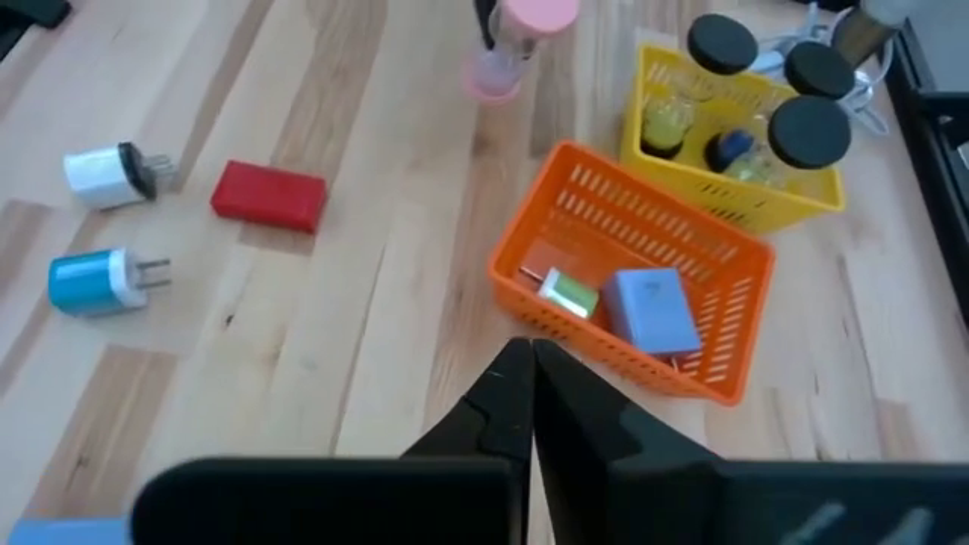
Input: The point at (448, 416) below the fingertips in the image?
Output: Yes.
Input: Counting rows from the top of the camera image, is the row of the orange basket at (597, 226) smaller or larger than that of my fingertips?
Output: Smaller.
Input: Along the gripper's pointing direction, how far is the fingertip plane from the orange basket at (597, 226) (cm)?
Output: 24.6 centimeters.
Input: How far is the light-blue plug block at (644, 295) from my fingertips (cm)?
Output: 21.7 centimeters.
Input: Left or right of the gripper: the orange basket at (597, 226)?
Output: Right.
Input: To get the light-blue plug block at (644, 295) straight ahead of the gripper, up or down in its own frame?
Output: Down.
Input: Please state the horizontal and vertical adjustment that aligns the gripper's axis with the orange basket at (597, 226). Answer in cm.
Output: 6.9 centimeters right / 3.4 centimeters down.
